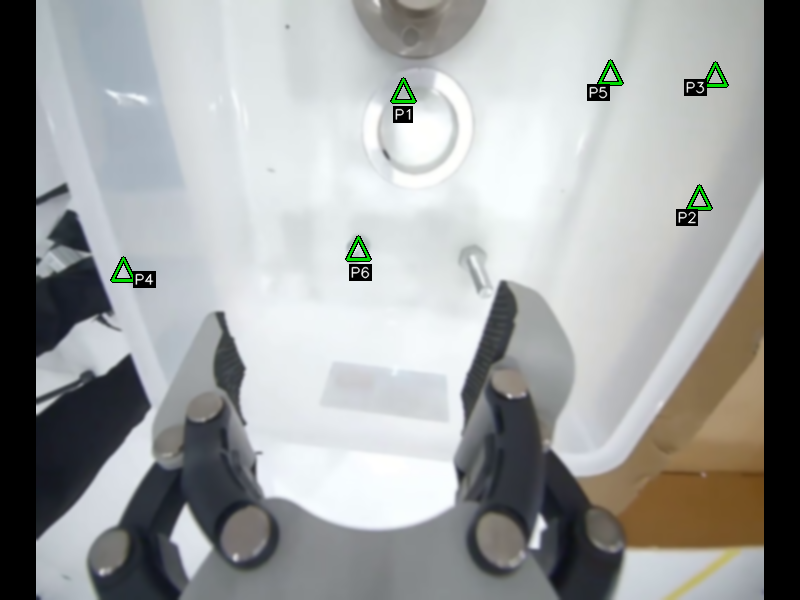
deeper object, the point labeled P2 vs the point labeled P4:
The point labeled P2.
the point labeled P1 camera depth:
6.1in.
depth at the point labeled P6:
7.5in.
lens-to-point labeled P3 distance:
5.8in.
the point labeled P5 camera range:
5.9in.
